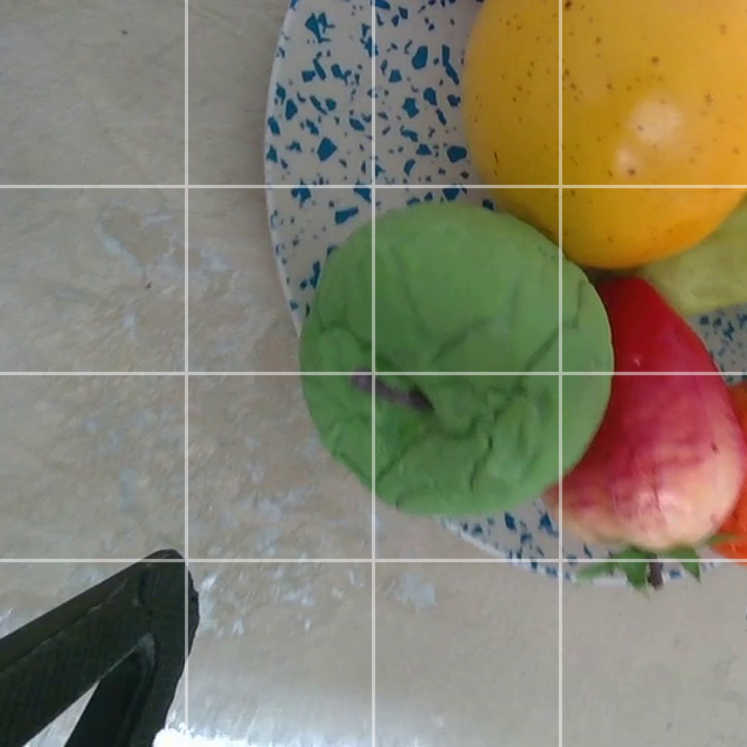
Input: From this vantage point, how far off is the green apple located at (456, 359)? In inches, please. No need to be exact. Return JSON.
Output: {"answer_in": 4}
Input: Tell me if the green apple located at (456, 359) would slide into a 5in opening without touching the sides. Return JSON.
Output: {"answer": true}
